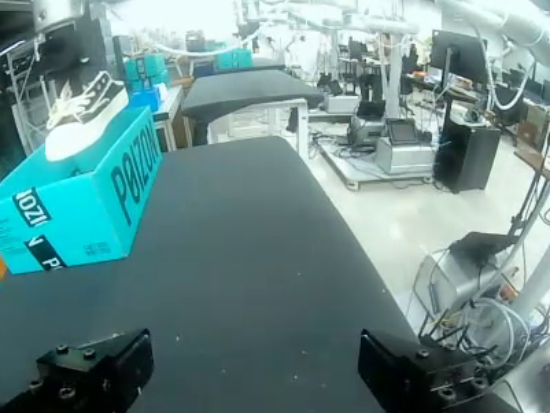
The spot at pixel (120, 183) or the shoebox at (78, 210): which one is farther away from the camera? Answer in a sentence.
Measured from the camera, the farther of the spot at pixel (120, 183) and the shoebox at (78, 210) is the spot at pixel (120, 183).
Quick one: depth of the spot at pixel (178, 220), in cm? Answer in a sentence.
The spot at pixel (178, 220) appears at a camera distance of 49.9 cm.
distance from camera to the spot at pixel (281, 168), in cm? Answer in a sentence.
The spot at pixel (281, 168) appears at a camera distance of 65.4 cm.
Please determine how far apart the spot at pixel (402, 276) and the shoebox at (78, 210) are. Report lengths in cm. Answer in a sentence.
The segment joining the spot at pixel (402, 276) and the shoebox at (78, 210) has a length of 131.4 cm.
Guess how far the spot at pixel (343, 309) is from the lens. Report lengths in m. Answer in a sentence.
The spot at pixel (343, 309) has a depth from the camera of 0.334 m.
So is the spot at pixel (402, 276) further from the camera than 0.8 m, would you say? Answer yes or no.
yes
